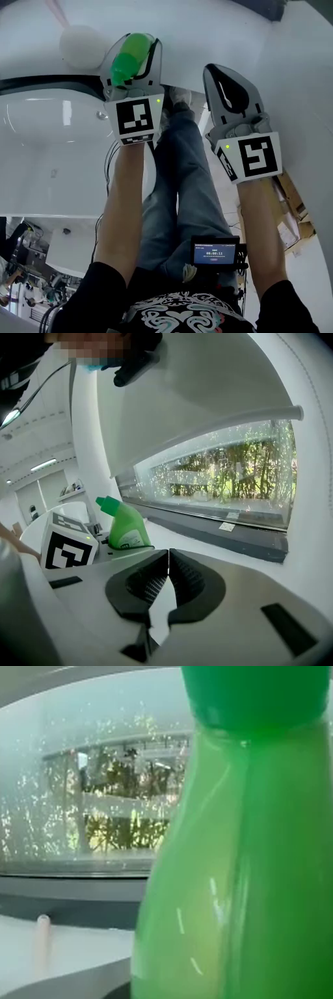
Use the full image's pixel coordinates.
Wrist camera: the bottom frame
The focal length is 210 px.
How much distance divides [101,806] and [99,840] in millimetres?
68

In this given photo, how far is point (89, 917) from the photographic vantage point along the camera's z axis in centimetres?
31.8

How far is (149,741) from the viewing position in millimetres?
410

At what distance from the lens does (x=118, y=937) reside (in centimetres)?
29.0

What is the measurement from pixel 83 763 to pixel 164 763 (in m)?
0.18

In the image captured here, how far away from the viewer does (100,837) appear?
0.47 meters

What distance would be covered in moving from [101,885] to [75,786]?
232 mm

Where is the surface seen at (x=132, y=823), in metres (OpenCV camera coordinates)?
(-0.067, -0.018, 0.441)

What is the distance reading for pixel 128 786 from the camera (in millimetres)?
436

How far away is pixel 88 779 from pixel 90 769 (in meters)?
0.02

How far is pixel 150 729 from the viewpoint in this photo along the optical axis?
40.5 centimetres

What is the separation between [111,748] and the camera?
43.6 cm

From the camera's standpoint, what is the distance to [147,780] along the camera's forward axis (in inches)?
16.61

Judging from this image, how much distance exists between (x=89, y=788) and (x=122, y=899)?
0.855ft

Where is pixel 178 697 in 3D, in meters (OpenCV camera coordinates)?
(0.005, -0.255, 0.379)

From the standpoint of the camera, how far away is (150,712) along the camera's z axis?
0.40m

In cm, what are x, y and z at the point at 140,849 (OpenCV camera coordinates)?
(-5.1, 3.4, 43.9)
